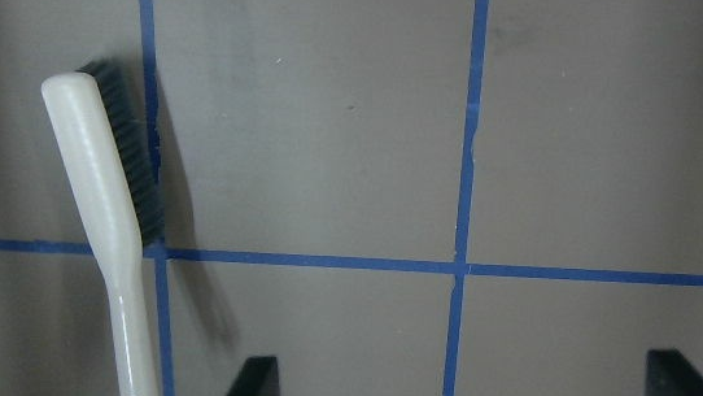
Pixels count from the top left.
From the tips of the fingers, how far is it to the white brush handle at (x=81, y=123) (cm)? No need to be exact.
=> approx. 35 cm
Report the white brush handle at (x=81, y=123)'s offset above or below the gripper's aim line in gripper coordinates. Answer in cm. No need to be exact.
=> up: 5 cm
